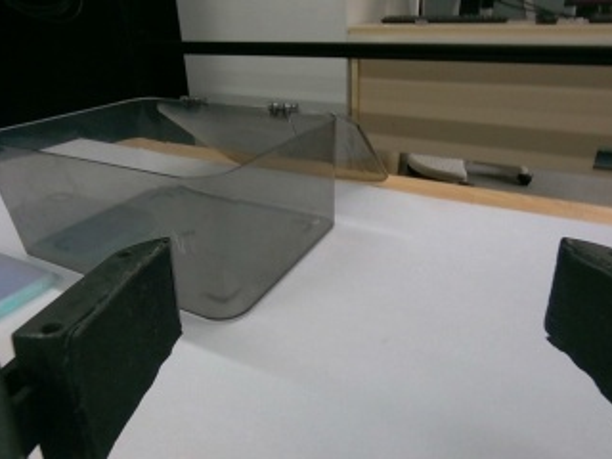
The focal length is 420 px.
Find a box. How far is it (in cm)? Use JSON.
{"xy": [127, 173], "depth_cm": 23.5}
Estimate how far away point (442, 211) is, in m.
0.40
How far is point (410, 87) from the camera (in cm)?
138.8
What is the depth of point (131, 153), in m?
0.43
